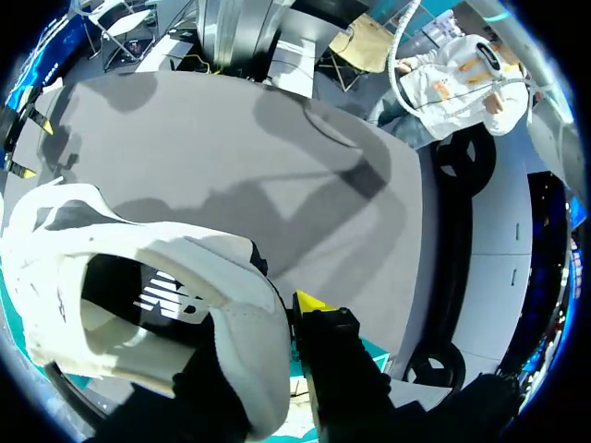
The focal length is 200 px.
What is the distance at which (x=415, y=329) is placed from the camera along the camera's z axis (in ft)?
5.365

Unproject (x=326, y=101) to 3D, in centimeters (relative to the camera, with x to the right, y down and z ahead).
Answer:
(31.9, -102.2, 142.1)

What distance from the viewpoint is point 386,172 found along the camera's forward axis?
533 millimetres

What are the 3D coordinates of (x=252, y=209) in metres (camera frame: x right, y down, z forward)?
(-0.074, -0.022, 0.392)

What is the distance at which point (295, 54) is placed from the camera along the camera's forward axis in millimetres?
718

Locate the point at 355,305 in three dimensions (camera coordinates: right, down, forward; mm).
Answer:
(174, 221, 461)

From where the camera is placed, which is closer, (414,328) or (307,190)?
(307,190)

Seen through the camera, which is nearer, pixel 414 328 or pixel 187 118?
pixel 187 118

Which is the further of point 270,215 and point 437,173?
point 437,173

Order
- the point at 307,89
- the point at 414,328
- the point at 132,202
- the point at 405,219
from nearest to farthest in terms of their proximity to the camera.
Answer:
the point at 132,202
the point at 405,219
the point at 307,89
the point at 414,328

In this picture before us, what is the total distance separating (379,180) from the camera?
1.697ft

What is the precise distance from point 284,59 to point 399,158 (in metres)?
0.692

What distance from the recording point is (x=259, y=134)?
408 mm

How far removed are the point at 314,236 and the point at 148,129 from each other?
460 millimetres

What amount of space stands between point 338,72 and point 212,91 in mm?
1508

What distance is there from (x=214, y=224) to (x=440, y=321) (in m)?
2.770

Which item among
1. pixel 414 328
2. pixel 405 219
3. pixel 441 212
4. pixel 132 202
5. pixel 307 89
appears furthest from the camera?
pixel 441 212

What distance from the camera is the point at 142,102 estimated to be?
31.2 centimetres

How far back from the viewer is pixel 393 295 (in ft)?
1.695

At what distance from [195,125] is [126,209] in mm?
234

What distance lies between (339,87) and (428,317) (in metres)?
2.772

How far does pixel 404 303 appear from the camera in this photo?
1.757 feet

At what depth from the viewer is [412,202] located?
0.571 metres
